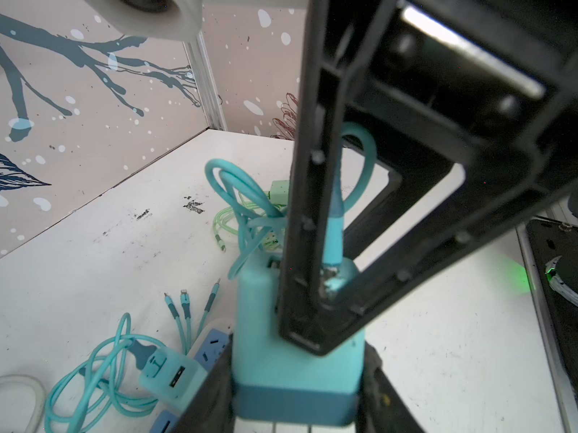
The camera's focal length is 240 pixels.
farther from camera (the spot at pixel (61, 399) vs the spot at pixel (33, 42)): The spot at pixel (33, 42).
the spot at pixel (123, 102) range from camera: 22 inches.
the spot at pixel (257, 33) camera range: 22 inches.
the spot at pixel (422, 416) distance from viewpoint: 8 inches.
